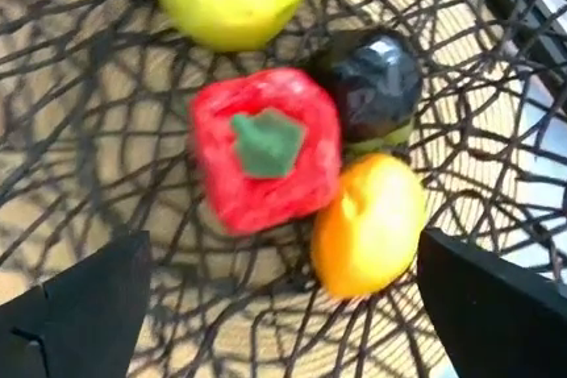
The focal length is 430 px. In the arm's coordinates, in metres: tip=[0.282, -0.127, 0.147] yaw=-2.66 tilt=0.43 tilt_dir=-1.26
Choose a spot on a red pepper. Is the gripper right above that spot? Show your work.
Red pepper: pixel (267, 148)
Spot straight below the gripper: (266, 234)
Gap right in the image ≈ -0.001 m
Gap up in the image ≈ 0.033 m
Image right, in the arm's axes = (cos(yaw), sin(yaw)) = (cos(-2.66), sin(-2.66)) = (-0.886, -0.463)
Image up, in the arm's axes = (-sin(yaw), cos(yaw)) = (0.463, -0.886)
Move = gap right × image right + gap up × image up = -0.001 × (-0.886, -0.463) + 0.033 × (0.463, -0.886) = (0.016, -0.029) m
Goal = tip + move = (0.282, -0.127) + (0.016, -0.029) = (0.298, -0.156) m
Distance to move = √(0.016² + (-0.029)²) = 0.033 m
Lined up (within 0.02 m)? 0.033 ≥ 0.02, so no
